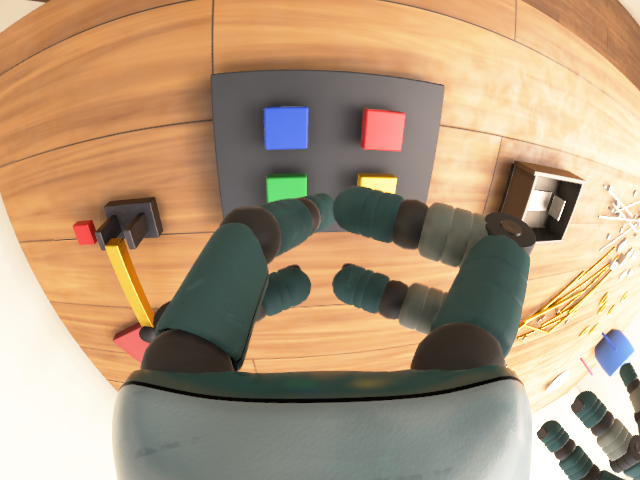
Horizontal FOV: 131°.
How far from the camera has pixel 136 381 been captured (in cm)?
3.3

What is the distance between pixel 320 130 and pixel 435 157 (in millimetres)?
157

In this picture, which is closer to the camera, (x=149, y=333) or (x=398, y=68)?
(x=398, y=68)

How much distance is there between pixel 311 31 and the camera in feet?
0.763

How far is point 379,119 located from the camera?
24.5cm

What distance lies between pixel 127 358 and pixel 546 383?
1824mm

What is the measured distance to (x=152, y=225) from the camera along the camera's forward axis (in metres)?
0.305

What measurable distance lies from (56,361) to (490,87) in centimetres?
110.9

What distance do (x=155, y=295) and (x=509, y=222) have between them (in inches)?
17.93

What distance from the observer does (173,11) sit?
19.6 centimetres

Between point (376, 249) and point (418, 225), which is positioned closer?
point (418, 225)

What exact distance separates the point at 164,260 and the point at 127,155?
155mm

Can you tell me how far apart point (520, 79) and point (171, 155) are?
0.461m

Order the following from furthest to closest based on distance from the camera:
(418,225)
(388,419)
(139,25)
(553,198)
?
(553,198) > (139,25) > (418,225) > (388,419)

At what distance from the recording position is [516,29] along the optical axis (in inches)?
9.09

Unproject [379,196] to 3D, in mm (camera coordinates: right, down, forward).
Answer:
(19, -14, 85)

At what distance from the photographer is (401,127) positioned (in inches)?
9.87

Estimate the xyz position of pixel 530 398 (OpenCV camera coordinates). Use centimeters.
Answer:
(121.7, 91.7, 111.6)

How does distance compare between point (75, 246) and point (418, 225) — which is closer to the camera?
point (418, 225)

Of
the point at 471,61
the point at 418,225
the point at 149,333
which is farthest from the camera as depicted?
the point at 149,333

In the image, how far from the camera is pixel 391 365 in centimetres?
56.3

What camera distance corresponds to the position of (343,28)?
0.234 metres

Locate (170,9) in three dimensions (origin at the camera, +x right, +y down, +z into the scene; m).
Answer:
(-0.157, -0.242, 0.194)
